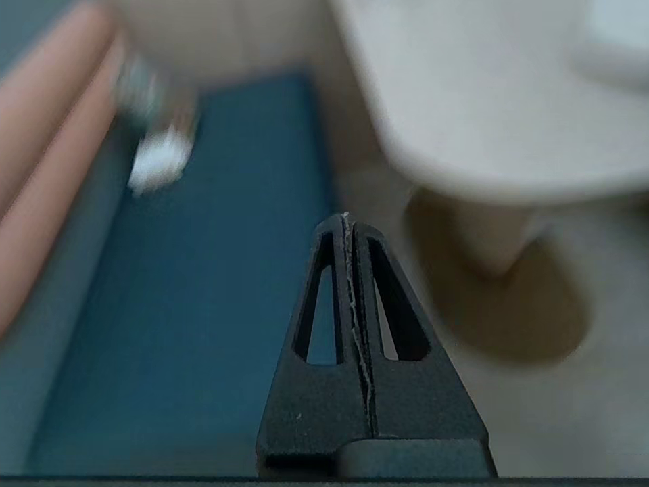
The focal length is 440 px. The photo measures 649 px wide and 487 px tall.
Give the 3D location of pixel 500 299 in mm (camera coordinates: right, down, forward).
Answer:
(473, 152, 1213)

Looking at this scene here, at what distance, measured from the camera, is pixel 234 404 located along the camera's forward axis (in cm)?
62.9

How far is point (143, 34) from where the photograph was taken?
1.357m

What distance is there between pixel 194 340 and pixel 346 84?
45.76 inches

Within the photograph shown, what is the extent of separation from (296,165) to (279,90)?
0.415m

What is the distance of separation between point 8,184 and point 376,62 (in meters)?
0.606

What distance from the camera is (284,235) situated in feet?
2.852

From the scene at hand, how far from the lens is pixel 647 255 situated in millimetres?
1284

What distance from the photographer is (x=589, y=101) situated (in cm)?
49.1

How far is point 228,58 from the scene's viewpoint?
145.9 centimetres

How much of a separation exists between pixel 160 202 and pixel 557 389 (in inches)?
39.76

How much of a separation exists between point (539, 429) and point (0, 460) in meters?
0.992

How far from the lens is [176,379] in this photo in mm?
673

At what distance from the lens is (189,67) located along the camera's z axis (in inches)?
57.28

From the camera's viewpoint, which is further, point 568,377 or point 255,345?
point 568,377

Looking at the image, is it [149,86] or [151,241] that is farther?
[149,86]

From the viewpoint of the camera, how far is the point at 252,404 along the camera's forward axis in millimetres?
625

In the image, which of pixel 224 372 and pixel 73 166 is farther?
pixel 73 166

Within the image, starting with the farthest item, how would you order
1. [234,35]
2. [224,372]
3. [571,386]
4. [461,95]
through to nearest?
[234,35], [571,386], [224,372], [461,95]

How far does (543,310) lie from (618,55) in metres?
0.793

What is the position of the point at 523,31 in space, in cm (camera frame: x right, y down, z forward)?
(28.1, -30.0, 64.1)

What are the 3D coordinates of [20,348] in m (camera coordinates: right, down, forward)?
(-0.467, 0.161, 0.654)

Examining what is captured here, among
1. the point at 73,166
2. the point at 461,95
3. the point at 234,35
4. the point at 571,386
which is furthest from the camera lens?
the point at 234,35
